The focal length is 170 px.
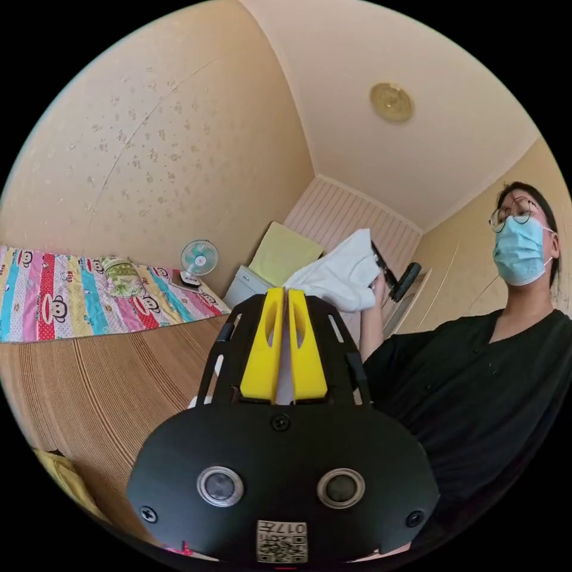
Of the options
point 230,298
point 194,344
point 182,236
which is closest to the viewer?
point 194,344

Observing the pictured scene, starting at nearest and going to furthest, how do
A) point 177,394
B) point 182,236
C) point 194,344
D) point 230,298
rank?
point 177,394 → point 194,344 → point 182,236 → point 230,298

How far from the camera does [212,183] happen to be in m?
1.391

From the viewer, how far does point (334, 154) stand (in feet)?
7.061

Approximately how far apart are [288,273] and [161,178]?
2.033 m

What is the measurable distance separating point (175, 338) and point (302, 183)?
3216 millimetres

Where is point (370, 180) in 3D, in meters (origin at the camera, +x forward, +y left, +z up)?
(2.319, -1.409, 1.907)

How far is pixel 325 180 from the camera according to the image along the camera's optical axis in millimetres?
3014

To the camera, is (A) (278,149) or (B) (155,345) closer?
(B) (155,345)

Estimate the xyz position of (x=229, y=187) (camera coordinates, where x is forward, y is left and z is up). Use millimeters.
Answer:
(1593, 671, 1162)

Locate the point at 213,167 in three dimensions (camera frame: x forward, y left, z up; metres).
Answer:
(1.268, 0.736, 1.210)

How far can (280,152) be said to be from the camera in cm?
185.0

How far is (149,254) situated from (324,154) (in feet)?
9.693

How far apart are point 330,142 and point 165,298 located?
116.44 inches

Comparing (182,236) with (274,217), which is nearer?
(182,236)

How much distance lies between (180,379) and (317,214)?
325.9 cm

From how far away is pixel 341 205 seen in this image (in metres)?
2.953

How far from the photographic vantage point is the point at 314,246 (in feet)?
8.454

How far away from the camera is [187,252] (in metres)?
1.388

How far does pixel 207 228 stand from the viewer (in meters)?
1.707

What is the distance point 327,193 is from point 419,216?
184.3 centimetres

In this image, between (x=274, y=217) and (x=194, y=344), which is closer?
(x=194, y=344)

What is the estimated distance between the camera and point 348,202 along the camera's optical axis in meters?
2.924
